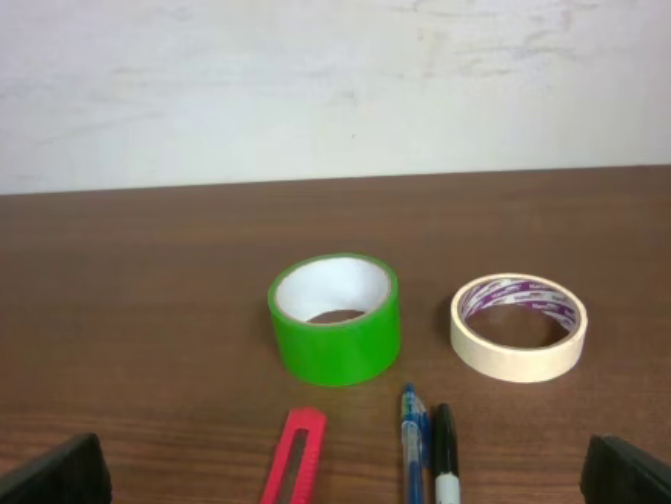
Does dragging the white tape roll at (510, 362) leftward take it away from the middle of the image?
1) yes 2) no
2
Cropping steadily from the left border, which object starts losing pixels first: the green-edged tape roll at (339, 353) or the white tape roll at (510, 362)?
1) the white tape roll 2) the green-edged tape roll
2
